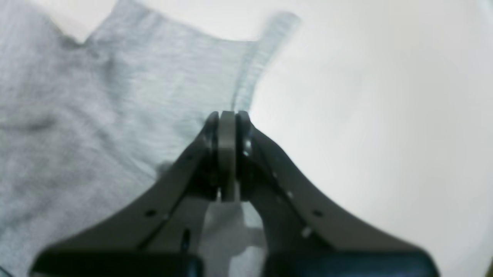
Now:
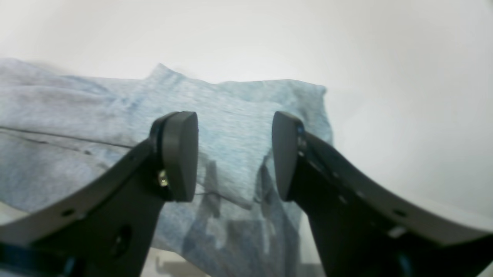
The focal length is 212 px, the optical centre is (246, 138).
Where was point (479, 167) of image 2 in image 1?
out of view
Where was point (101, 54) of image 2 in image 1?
out of view
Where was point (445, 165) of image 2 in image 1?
out of view
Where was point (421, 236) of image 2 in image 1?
on the gripper
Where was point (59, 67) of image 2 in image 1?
out of view
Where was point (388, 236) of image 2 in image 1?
on the gripper
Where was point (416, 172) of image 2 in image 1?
out of view
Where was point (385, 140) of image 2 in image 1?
out of view
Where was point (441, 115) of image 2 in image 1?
out of view
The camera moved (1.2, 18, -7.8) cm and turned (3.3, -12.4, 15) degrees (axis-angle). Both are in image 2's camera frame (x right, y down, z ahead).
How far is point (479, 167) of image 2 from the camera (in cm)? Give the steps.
Match in image 1: out of view, so can't triangulate
Estimated depth ≈ 22.4 cm
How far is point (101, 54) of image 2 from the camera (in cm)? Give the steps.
Match in image 1: out of view, so can't triangulate
Estimated depth ≈ 27.2 cm
